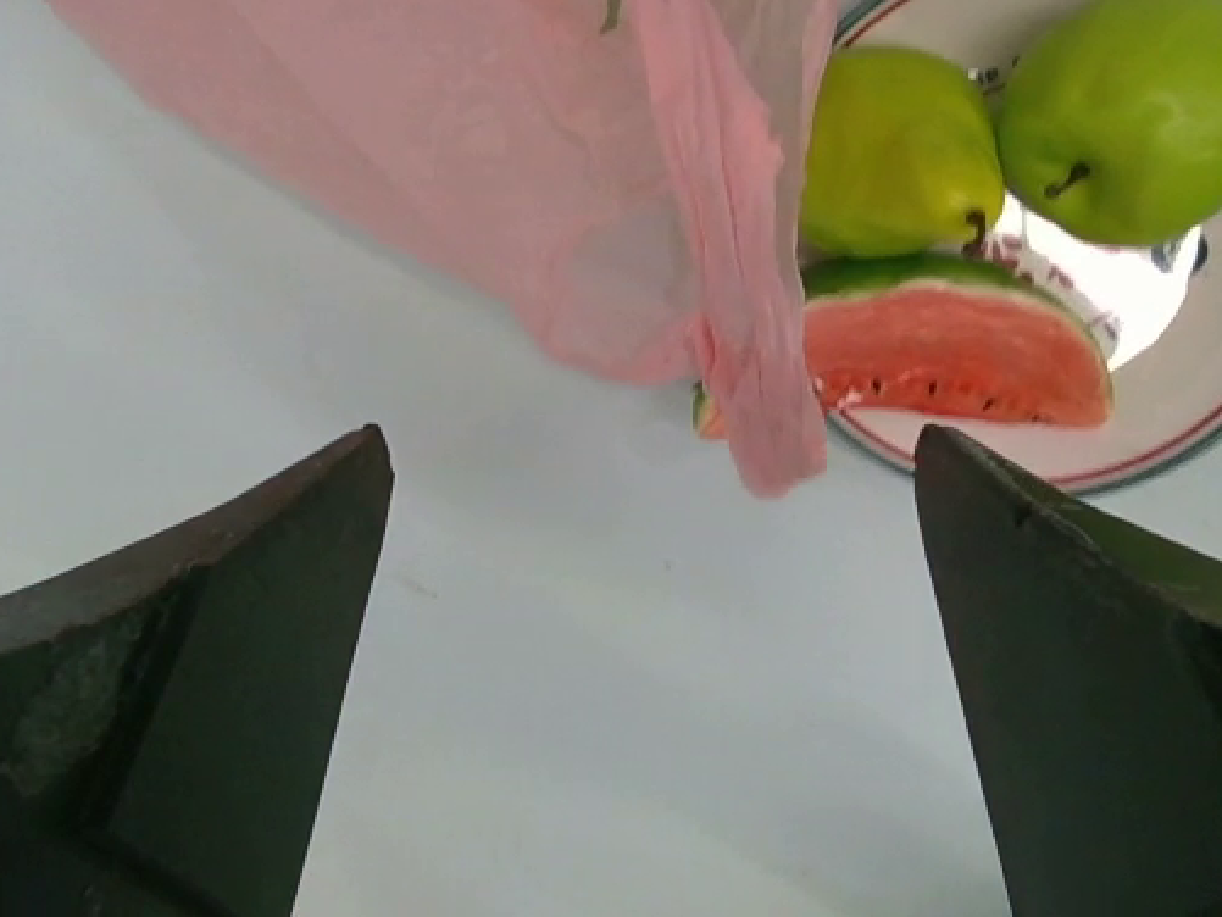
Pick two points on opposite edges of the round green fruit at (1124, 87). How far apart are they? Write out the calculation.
Physical size: about 7.2 cm
Edges: (1077, 13), (1207, 217)
Apparent size = sqrt((1207 - 1077)^2 + (217 - 13)^2) = 242 px
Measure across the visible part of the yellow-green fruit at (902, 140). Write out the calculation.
Physical size: about 6.6 cm
Edges: (902, 49), (902, 252)
Apparent size = 252 - 49 = 203 px
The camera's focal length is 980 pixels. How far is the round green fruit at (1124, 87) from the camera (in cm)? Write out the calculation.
Distance from the camera = focal length * physical size / apparent size = 980 * 7.2 / 242 = 29.2 cm
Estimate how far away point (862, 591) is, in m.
0.403
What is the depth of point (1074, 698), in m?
0.096
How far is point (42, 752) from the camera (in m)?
0.068
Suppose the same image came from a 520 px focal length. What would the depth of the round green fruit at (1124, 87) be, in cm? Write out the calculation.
Distance from the camera = focal length * physical size / apparent size = 520 * 7.2 / 242 = 15.5 cm
